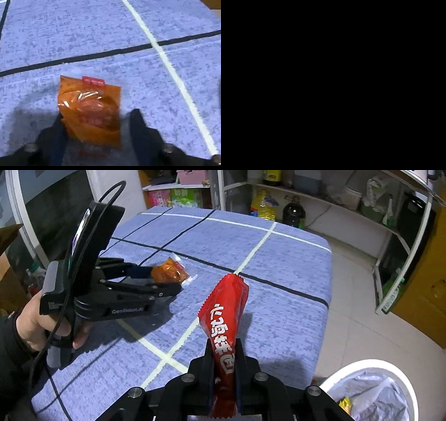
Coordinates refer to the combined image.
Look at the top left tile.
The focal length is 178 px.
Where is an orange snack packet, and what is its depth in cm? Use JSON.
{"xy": [91, 111], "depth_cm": 11.7}
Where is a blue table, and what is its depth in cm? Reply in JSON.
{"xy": [72, 22], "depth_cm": 19.4}
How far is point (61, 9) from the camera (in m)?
0.212
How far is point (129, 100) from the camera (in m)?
0.133
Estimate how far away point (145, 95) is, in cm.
13.6
